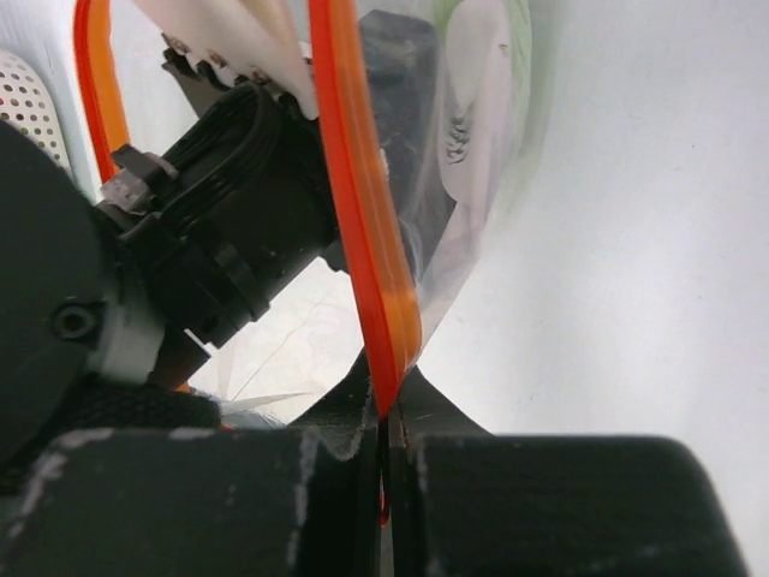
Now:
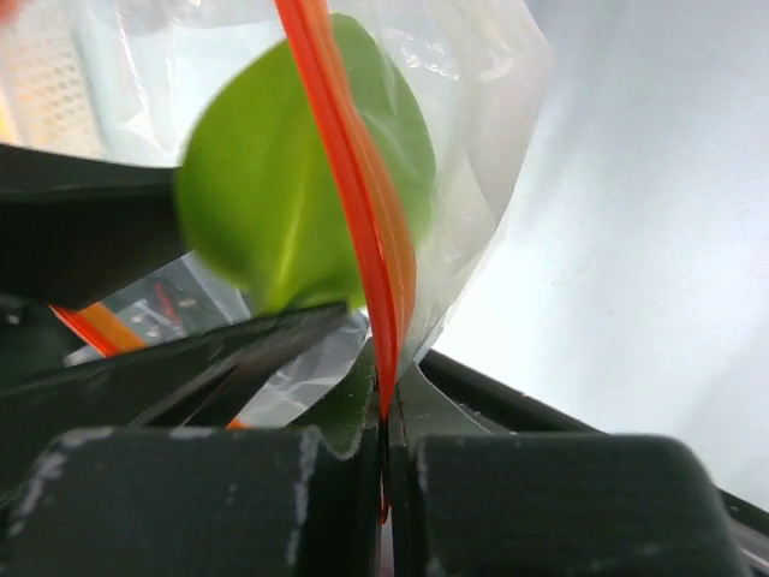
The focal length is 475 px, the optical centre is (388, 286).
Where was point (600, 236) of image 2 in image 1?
[545, 367]
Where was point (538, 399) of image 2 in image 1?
hidden
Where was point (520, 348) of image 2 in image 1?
hidden
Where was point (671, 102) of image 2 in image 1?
[574, 266]
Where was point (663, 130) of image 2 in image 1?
[574, 285]
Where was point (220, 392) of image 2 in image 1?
moved
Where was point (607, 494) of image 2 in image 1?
on the gripper
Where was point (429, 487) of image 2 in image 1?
on the gripper
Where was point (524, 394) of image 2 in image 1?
hidden
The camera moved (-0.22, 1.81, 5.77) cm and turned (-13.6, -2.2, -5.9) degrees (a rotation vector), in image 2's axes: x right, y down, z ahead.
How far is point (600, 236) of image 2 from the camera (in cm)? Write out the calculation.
In image 1: (545, 367)
Lens distortion: small
Corrected for the turn = (545, 367) rotated by (13.6, 2.2, 5.9) degrees = (559, 271)
Parallax in x = 559 - 600 = -41 px
Pixels from centre = 559 - 388 = 171 px
Depth = (focal length · move right - pixels from centre · move ahead) / parallax = (475 · (-0.22) - 171 · 5.77) / (-41) = (-104.5 - 986.67) / (-41) = -1091.17 / (-41) = 26.6 cm
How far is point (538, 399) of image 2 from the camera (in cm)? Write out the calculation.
In image 1: hidden, so can't triangulate
Estimated depth ≈ 34.9 cm
